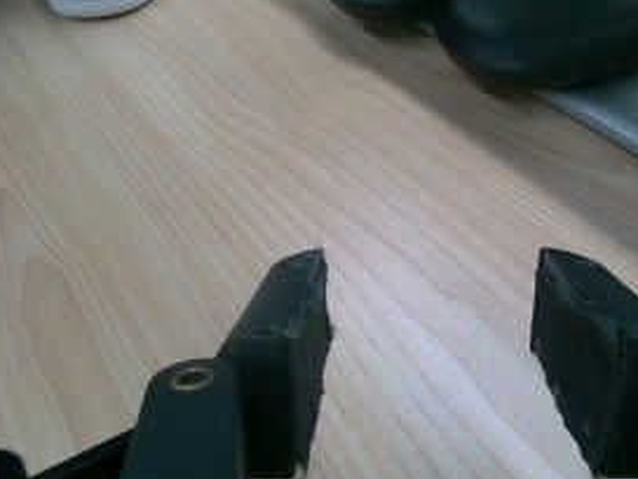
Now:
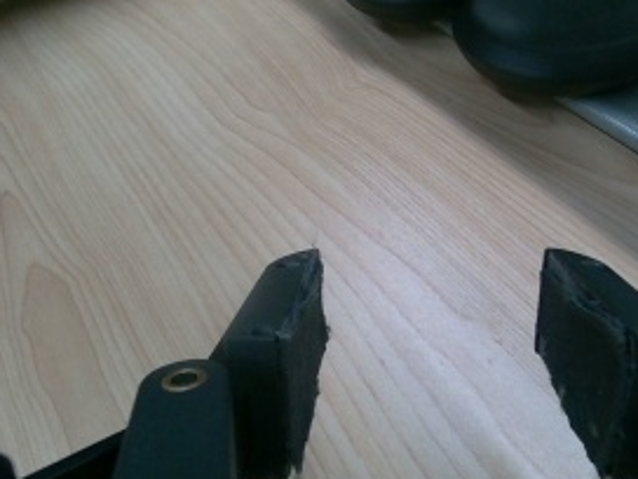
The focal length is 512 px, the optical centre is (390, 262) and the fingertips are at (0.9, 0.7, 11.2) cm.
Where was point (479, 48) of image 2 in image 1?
[460, 45]
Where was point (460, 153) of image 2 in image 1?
[444, 145]
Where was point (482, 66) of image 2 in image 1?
[463, 62]
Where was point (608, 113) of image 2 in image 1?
[583, 105]
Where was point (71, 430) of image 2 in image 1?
[72, 412]
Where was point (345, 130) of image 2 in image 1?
[334, 125]
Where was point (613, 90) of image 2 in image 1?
[587, 83]
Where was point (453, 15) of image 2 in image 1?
[435, 16]
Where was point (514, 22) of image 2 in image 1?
[493, 19]
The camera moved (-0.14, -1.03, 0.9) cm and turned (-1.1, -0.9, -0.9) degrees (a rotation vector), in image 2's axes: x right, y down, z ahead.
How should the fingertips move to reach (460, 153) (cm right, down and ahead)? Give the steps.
Same point in image 1: (444, 145)
Lens distortion: small
With the camera's turn undone = (444, 145) rotated by (1.1, 0.9, 0.9) degrees = (454, 135)
Parallax in y = 135 - 153 = -18 px
Pixels from centre = 135 - 262 = -127 px
Depth = (focal length * move down - pixels from centre * move ahead) / parallax = (512 * (-1.03) - (-127) * 0.9) / (-18) = (-527.36 - (-114.3)) / (-18) = -413.06 / (-18) = 22.9 cm
Right of the camera = (x - centre x) * depth / focal length = (460 - 390) * 22.9 / 512 = 3.1 cm
Down from the camera = (y - centre y) * depth / focal length = (153 - 262) * 22.9 / 512 = -4.9 cm
From the fingertips = (right, down, depth) - fingertips = (3.1, -4.9, 22.9) - (0.9, 0.7, 11.2) = (2.2, -5.6, 11.7) cm
Between the fingers? no
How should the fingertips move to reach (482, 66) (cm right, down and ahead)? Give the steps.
Same point in image 1: (463, 62)
Lens distortion: small
With the camera's turn undone = (463, 62) rotated by (1.1, 0.9, 0.9) degrees = (475, 51)
Parallax in y = 51 - 66 = -15 px
Pixels from centre = 51 - 262 = -211 px
Depth = (focal length * move down - pixels from centre * move ahead) / parallax = (512 * (-1.03) - (-211) * 0.9) / (-15) = (-527.36 - (-189.9)) / (-15) = -337.46 / (-15) = 22.5 cm
Right of the camera = (x - centre x) * depth / focal length = (482 - 390) * 22.5 / 512 = 4.0 cm
Down from the camera = (y - centre y) * depth / focal length = (66 - 262) * 22.5 / 512 = -8.6 cm
From the fingertips = (right, down, depth) - fingertips = (4.0, -8.6, 22.5) - (0.9, 0.7, 11.2) = (3.1, -9.3, 11.3) cm
Between the fingers? no
